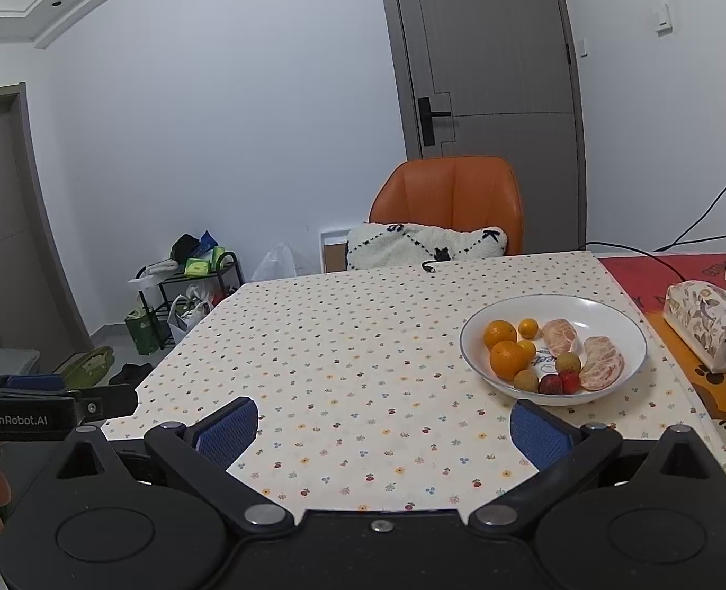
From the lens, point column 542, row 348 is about 17 inches away.
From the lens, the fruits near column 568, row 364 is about 14 inches away.
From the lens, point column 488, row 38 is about 60 inches away.
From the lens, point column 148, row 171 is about 80 inches away.
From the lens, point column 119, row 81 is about 72 inches away.
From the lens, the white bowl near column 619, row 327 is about 15 inches away.
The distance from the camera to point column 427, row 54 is 63 inches.
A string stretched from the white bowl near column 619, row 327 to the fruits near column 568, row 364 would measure 4 inches.
